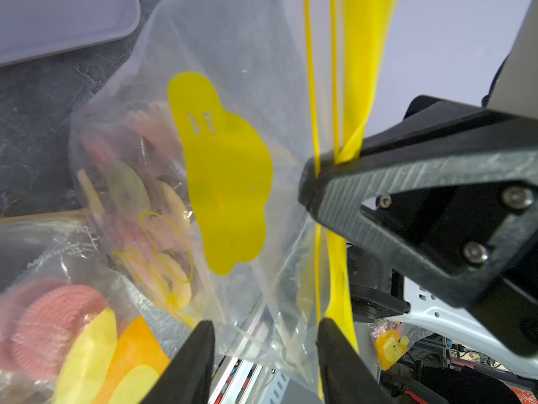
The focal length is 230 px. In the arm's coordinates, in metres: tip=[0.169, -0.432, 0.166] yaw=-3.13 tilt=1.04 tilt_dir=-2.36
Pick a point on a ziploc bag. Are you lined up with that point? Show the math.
Ziploc bag: at (40, 338)
Spot straight below the gripper: (121, 291)
Gap right in the image ~ -0.051 m
Gap up in the image ~ -0.011 m
Image right, in the arm's axes = (cos(yaw), sin(yaw)) = (cos(-3.13), sin(-3.13)) = (-1.000, -0.012)
Image up, in the arm's axes = (-sin(yaw), cos(yaw)) = (0.012, -1.000)
Move = gap right * image right + gap up * image up = -0.051 * (-1.000, -0.012) + (-0.011) * (0.012, -1.000) = (0.051, 0.012) m
Target = tip + move = (0.169, -0.432) + (0.051, 0.012) = (0.220, -0.420) m
Distance to move = sqrt(0.051**2 + 0.012**2) = 0.052 m
Lined up (within 0.02 m)? 0.052 >= 0.02, so no
